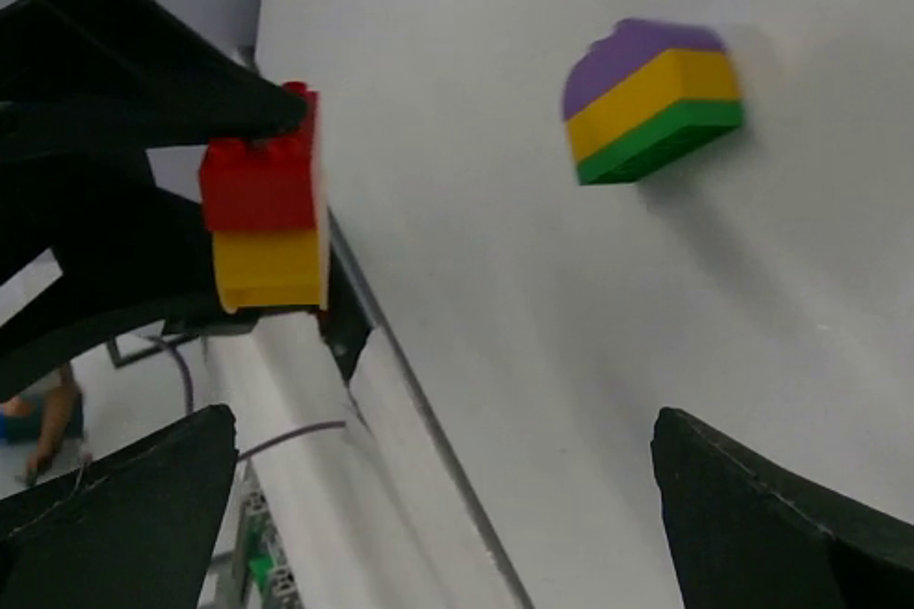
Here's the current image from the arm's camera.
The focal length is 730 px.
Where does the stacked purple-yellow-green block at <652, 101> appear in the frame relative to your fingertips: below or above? above
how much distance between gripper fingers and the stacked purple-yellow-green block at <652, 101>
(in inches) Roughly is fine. roughly 7 inches
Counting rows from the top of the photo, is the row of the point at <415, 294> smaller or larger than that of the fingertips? smaller
